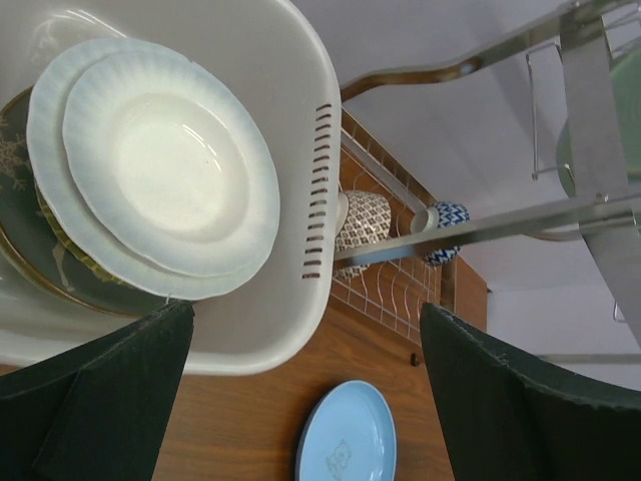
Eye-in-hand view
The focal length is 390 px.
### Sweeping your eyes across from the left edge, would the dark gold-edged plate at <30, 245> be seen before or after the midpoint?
Before

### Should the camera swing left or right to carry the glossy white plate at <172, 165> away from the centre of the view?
Right

